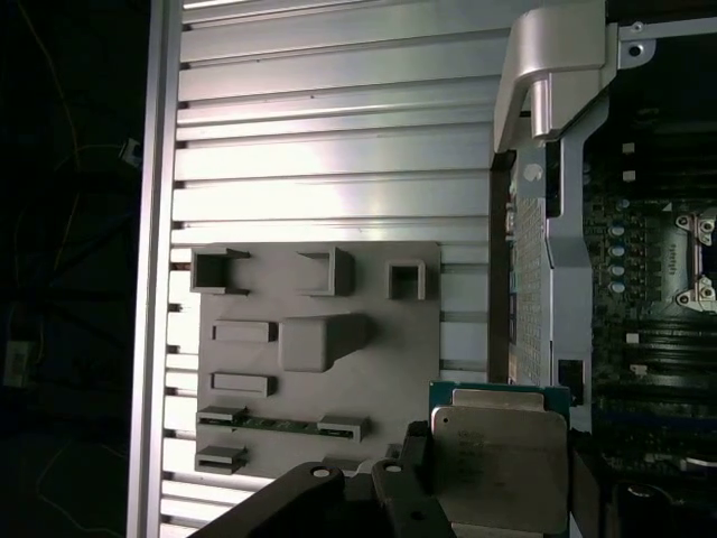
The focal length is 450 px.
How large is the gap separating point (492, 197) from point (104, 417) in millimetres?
1305

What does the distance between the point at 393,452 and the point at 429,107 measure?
284mm

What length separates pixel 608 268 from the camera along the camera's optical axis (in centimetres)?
31.9

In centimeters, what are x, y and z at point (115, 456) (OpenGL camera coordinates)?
(-67.4, -50.2, -123.3)

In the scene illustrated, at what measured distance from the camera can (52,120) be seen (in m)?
1.360

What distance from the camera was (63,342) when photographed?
1294 mm

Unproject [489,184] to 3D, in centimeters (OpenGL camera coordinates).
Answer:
(10.6, 7.4, -35.4)

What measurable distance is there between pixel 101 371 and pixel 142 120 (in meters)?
0.734

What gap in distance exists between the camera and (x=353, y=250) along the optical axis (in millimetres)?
379

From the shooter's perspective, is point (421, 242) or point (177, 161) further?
point (177, 161)

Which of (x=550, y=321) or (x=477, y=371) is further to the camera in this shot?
(x=477, y=371)

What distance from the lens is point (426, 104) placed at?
37.3cm

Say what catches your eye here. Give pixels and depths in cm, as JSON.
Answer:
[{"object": "metal-framed socket", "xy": [695, 261], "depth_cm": 30.5}]

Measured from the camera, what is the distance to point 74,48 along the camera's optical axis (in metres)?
1.355

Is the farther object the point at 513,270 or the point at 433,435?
the point at 513,270

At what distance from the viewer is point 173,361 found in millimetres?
415

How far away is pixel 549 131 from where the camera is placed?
201 mm

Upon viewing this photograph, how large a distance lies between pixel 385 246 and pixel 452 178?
77 millimetres
